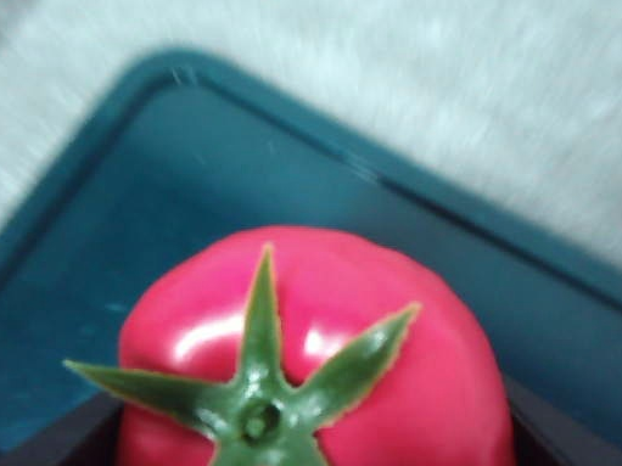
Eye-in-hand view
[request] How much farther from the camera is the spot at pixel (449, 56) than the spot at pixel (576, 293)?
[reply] ~3.0 centimetres
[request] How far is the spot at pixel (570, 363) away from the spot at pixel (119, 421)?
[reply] ~13.3 centimetres
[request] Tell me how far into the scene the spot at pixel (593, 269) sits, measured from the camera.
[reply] ~17.5 centimetres
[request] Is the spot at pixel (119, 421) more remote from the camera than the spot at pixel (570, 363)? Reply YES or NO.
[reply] NO
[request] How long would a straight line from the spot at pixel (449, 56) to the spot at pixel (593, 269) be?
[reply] ~9.1 centimetres
